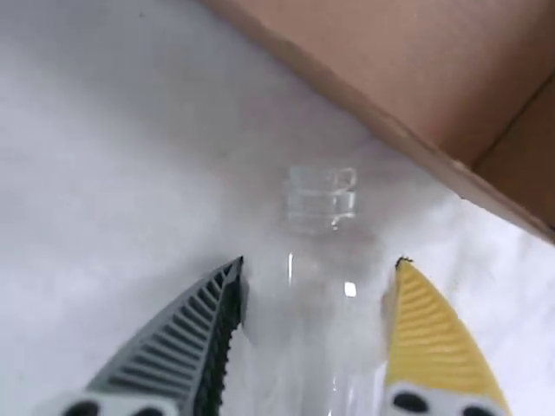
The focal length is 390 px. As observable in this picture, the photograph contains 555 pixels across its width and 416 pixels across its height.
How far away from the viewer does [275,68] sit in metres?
0.114

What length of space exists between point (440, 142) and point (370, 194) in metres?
0.026

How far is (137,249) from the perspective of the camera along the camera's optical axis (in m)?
0.125

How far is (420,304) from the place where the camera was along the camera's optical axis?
0.337ft

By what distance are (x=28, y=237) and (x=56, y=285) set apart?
0.058 feet

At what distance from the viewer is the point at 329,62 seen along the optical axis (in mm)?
114

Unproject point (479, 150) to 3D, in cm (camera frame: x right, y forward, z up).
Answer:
(6.3, 12.2, 1.8)

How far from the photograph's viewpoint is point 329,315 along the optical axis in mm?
104

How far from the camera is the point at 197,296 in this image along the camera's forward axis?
0.338 ft

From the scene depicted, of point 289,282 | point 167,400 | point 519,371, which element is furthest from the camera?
point 519,371

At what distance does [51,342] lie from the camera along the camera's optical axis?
5.17 inches

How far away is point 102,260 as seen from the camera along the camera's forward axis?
4.94 inches

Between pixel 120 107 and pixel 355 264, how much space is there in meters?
0.082

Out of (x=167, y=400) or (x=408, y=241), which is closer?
(x=167, y=400)

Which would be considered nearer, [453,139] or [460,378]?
[460,378]

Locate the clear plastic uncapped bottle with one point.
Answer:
(321, 203)

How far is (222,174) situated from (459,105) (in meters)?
0.075

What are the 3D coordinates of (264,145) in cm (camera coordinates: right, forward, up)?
(-0.4, 12.0, 2.0)
